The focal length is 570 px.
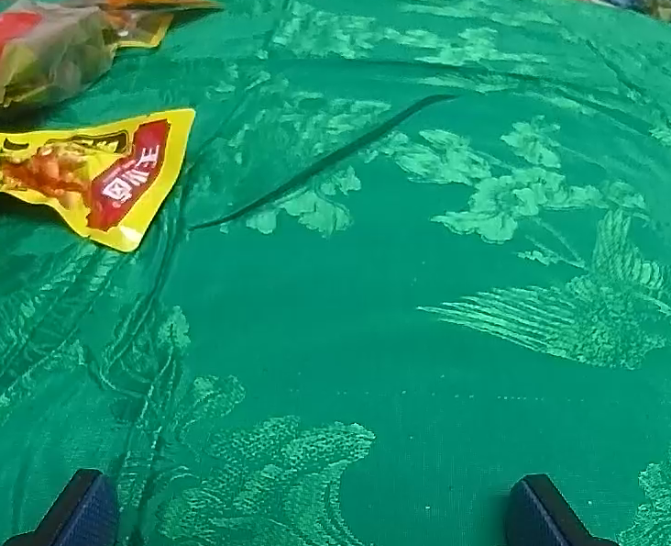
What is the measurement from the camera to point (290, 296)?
0.159 m

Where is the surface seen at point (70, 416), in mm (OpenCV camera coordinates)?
(-65, 34, 125)

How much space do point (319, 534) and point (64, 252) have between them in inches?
4.95

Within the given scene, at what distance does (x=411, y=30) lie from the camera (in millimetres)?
375

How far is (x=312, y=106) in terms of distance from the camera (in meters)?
0.260

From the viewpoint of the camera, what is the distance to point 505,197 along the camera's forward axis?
0.203m

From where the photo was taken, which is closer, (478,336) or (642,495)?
(642,495)

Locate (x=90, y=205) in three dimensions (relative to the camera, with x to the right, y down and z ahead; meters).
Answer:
(-0.086, -0.026, 0.188)

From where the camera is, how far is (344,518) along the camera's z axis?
10.9 centimetres

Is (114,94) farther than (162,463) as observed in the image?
Yes

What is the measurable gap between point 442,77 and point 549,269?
16.5cm

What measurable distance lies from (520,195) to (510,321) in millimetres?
70

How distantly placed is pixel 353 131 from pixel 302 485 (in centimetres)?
16.5

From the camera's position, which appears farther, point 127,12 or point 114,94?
point 127,12

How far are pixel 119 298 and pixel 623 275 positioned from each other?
16.0cm

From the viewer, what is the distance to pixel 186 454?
0.119m

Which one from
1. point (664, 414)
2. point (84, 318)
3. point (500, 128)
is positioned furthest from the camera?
point (500, 128)

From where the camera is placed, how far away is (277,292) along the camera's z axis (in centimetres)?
16.1

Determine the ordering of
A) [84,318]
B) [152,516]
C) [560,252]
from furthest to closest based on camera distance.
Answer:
[560,252]
[84,318]
[152,516]

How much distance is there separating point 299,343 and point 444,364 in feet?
0.123

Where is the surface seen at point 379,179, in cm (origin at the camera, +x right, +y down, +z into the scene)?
(1.6, -3.5, 20.9)

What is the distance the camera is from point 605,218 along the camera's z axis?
7.77 inches

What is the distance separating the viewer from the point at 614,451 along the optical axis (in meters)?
0.121
